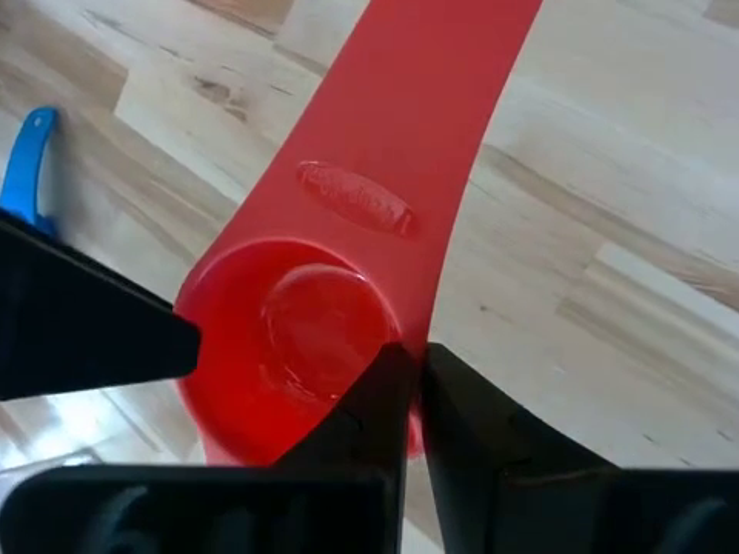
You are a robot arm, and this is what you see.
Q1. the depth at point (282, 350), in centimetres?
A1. Around 12.9 centimetres.

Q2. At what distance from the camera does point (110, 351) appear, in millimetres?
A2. About 100 millimetres from the camera.

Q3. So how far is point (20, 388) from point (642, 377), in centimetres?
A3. The distance is about 22.3 centimetres.

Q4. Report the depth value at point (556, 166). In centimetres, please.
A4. Depth: 22.8 centimetres.

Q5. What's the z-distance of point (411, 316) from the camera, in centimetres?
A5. Maybe 10.1 centimetres.

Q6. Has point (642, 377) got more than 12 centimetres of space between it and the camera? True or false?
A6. true

